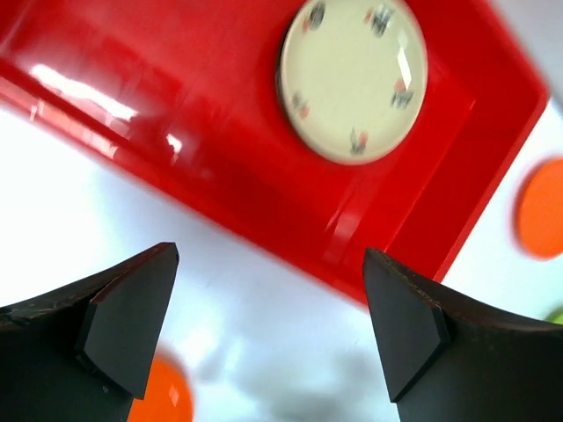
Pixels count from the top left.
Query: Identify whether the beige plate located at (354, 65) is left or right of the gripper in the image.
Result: Right
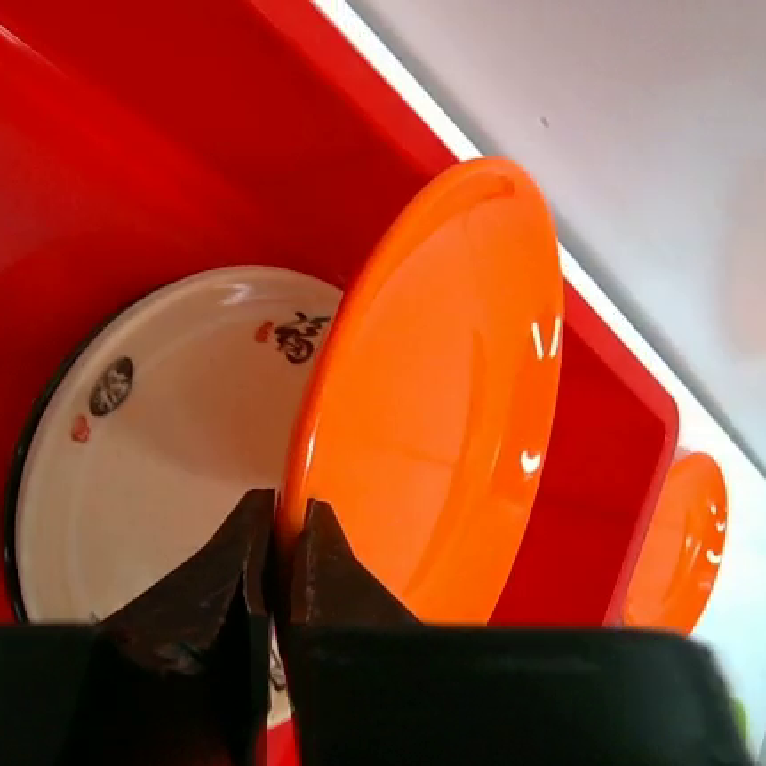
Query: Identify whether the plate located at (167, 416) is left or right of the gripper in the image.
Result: Left
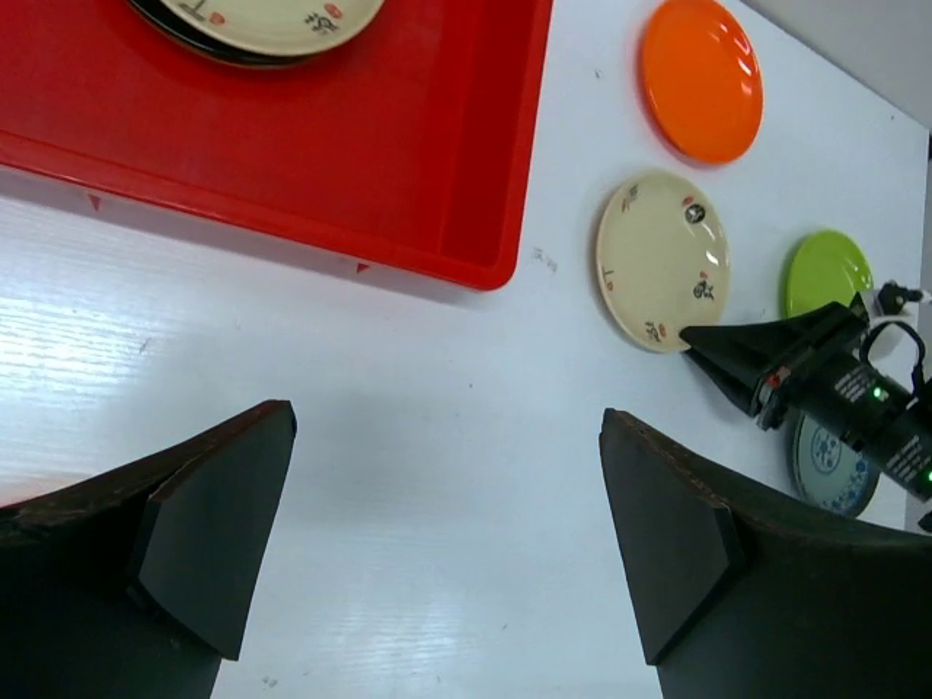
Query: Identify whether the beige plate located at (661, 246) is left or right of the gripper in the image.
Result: Right
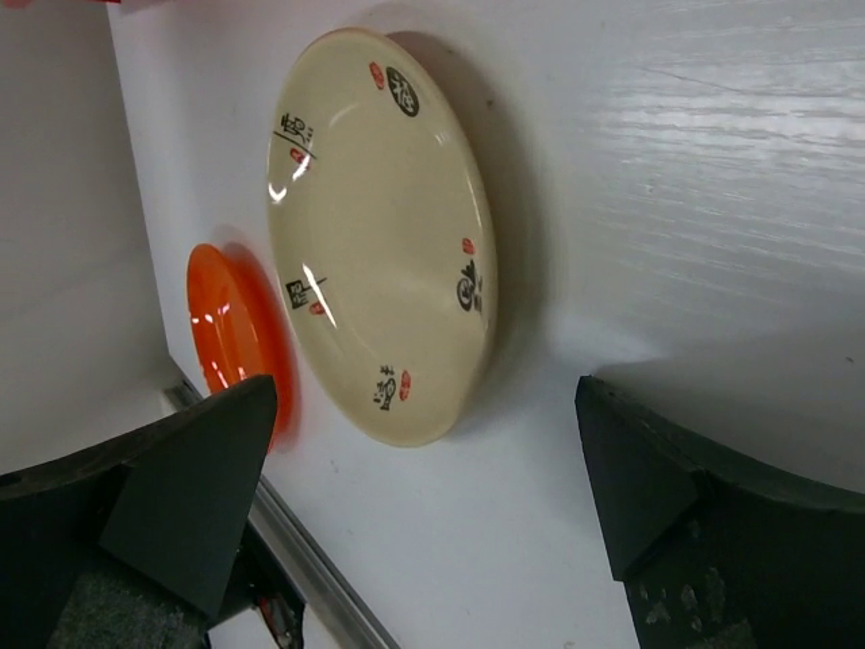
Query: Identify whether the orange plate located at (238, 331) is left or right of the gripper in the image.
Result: Left
